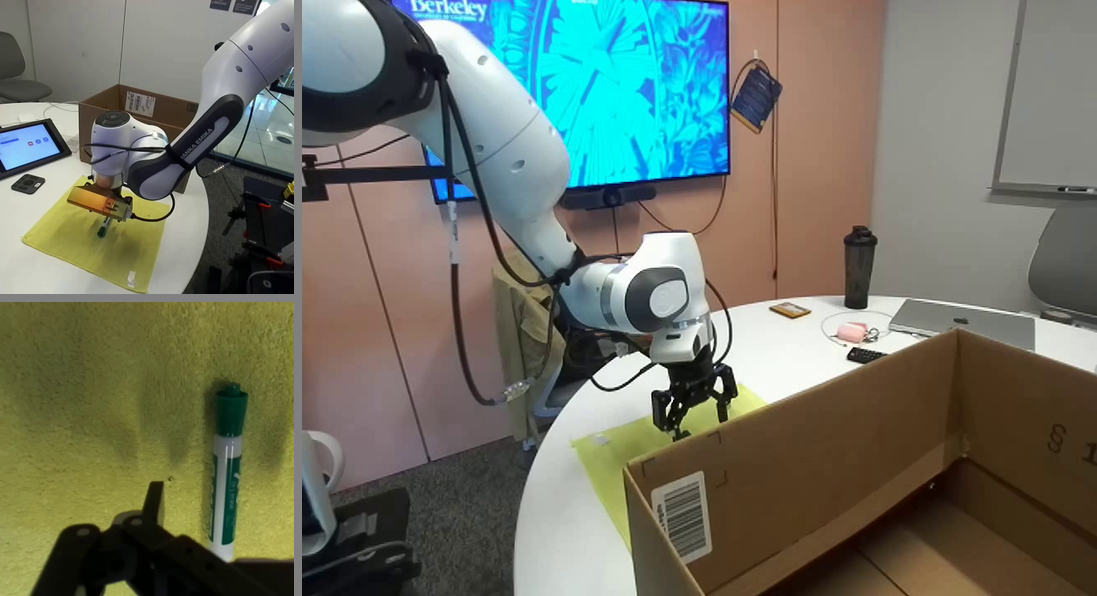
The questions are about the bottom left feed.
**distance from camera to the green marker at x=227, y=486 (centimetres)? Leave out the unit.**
17.6

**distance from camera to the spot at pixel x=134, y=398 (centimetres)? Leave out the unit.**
17.3

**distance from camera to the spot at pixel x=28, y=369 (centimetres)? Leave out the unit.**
17.2

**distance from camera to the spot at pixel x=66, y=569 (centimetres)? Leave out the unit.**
9.3

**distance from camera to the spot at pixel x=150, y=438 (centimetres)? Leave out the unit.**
18.3

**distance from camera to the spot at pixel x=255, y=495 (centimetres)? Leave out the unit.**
19.4

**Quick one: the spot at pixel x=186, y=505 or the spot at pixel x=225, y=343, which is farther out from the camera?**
spot at pixel x=186, y=505

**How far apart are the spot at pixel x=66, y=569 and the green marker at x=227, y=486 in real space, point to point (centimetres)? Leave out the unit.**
11.1

